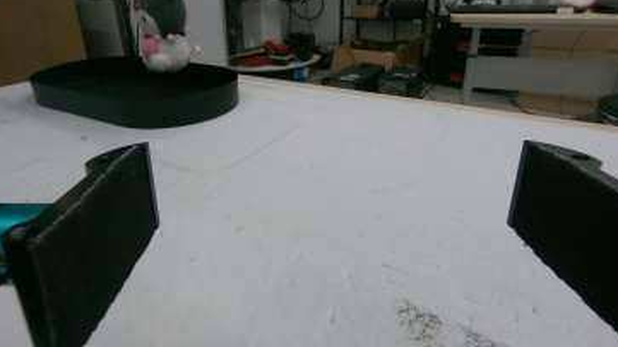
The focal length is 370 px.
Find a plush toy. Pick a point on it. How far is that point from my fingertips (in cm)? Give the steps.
Where the fingertips would meet: pixel (322, 163), depth ≈ 11.2 cm
Plush toy: pixel (160, 11), depth ≈ 43.1 cm
Ahead = object depth - fingertip depth = 43.1 - 11.2 = 31.9 cm
Right of the fingertips ≈ -16.3 cm
Down from the fingertips ≈ -15.8 cm
Total distance = √(ahead² + right² + down²) = √(31.9² + (-16.3)² + (-15.8)²) = 39.2 cm
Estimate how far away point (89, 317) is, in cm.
6.5
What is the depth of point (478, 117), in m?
0.372
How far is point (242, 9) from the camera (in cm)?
304.0
